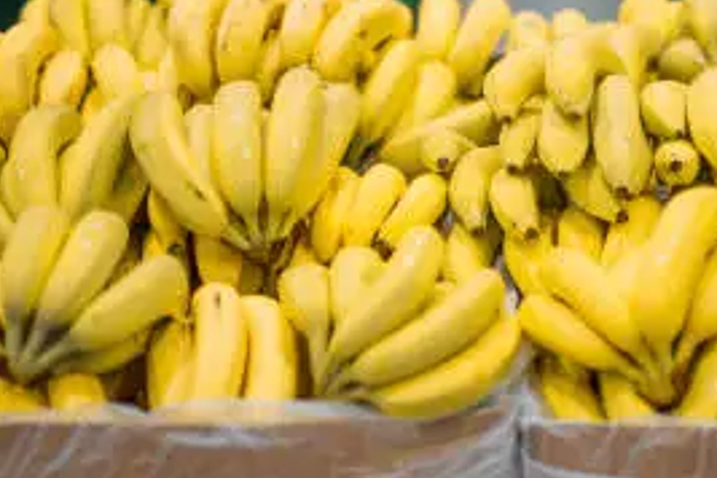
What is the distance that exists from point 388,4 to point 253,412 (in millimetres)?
833

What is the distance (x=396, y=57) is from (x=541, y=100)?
27 cm

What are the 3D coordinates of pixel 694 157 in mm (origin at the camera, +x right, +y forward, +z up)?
(436, 2194, 106)

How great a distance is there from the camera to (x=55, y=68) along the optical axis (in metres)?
2.58

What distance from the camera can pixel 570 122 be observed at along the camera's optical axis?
89.0 inches

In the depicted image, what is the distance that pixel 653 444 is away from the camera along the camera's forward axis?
77.5 inches

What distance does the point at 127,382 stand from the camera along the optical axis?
2.20 metres

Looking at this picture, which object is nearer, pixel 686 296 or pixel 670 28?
pixel 686 296

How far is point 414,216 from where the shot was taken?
2.30 meters

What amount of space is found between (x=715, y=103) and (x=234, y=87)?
64 centimetres

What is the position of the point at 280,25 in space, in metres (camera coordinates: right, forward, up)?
(-0.12, 2.56, 0.32)

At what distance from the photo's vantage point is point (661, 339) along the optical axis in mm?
2003

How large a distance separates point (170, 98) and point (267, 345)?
393mm

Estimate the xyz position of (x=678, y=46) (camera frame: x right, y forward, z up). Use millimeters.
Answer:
(457, 2409, 275)

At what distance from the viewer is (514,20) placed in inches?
108

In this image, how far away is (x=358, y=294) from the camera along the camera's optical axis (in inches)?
82.0

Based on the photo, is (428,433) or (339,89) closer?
(428,433)

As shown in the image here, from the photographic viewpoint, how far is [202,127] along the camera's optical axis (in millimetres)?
2270

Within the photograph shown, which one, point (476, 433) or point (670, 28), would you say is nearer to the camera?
point (476, 433)

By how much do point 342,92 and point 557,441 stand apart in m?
0.66

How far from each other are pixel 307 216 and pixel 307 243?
0.12 feet
